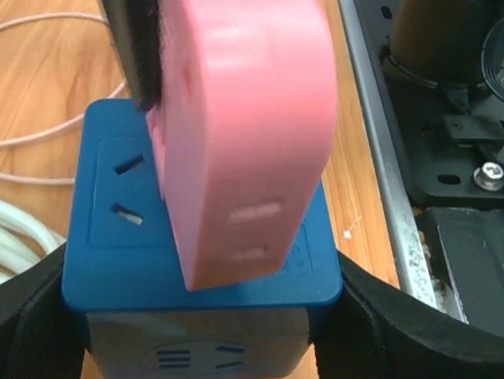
For the next grasp on the blue socket at <115, 199>, shift left or shift right?
Answer:
Left.
Where along the depth axis is the blue socket at <115, 199>, counting from the camera? Measure in metres.
Answer:
Approximately 0.112 meters.
